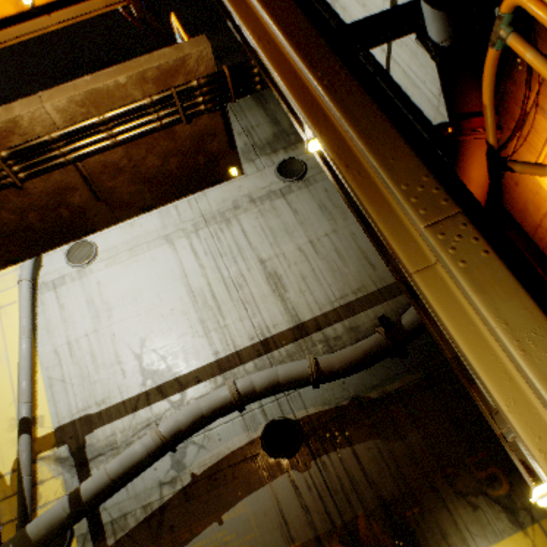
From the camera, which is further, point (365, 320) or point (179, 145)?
point (365, 320)

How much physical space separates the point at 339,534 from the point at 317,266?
5.78 metres

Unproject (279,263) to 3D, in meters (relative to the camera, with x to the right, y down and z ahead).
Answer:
(0.16, -0.17, 11.17)

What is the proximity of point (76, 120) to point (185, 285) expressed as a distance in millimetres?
5645

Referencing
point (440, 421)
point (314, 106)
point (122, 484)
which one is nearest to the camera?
point (314, 106)

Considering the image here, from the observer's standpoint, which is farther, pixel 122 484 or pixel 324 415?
pixel 324 415

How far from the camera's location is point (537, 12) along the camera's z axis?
103 inches

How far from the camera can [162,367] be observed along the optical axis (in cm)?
1007

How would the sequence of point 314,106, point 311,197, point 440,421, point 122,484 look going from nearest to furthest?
point 314,106 → point 122,484 → point 440,421 → point 311,197

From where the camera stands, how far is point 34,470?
9.17 metres

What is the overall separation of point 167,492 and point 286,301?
4667mm

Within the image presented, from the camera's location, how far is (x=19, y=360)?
10019 millimetres

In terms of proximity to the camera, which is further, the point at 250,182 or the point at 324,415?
the point at 250,182

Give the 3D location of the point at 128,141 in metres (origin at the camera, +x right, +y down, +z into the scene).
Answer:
(-1.82, -1.61, 6.38)

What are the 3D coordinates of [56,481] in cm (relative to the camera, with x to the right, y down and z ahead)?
(-427, 414, 898)

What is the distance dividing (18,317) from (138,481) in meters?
5.13

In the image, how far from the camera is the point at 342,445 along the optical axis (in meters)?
8.60

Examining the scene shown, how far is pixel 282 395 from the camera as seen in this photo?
30.6 feet

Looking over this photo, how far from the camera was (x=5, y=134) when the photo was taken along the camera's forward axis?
5735 millimetres

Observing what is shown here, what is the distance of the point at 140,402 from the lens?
9678 mm

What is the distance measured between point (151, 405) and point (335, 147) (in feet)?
25.2

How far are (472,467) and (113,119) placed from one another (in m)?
7.97

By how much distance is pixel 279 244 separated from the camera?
11.5m
